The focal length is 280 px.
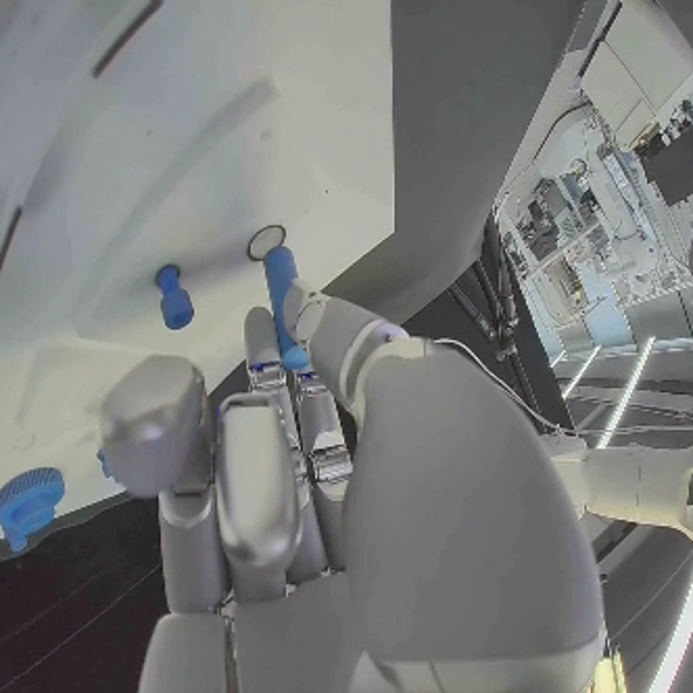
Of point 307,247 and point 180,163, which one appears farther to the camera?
point 307,247

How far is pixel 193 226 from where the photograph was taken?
10.7cm

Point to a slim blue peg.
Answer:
(278, 297)

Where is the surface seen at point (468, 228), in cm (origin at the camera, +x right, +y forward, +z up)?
(16.9, 37.4, 14.0)

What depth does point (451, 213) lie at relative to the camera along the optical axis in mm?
292

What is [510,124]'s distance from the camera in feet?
0.63

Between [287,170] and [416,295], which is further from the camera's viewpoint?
[416,295]

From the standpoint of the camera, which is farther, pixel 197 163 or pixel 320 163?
pixel 320 163

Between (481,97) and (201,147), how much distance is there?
0.17m

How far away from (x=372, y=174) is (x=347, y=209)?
0.02 m

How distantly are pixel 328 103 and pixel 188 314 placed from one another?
9.0cm

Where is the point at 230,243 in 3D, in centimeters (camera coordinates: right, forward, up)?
(-5.5, 12.9, 4.0)

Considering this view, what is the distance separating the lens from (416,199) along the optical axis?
0.722 ft

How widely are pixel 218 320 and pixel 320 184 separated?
0.09 meters

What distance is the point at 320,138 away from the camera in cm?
11.9

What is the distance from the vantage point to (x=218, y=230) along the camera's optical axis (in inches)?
4.66

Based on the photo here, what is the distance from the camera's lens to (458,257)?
0.47 meters

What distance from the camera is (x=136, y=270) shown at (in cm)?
10.2
